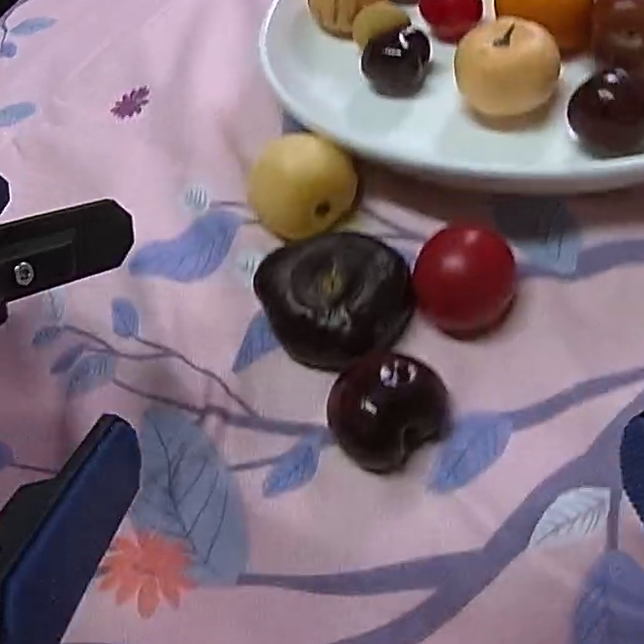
**Question:** In image coordinates, must the red tomato @ 464,272 move up or down to reach the dark purple fruit @ 388,404?
A) up B) down
**Answer:** B) down

**Question:** Along the camera's axes, how far is it from the white oval plate @ 426,133 to the dark purple fruit @ 388,404 in each of left/right, up/down and forward/back?
A) left 1.6cm, then up 8.9cm, then back 8.8cm B) left 1.6cm, then down 8.9cm, then back 8.8cm
**Answer:** B) left 1.6cm, then down 8.9cm, then back 8.8cm

**Question:** Is the glossy dark-red round plum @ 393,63 narrow enough for the fingers, given they open to 1cm?
A) No B) Yes
**Answer:** A) No

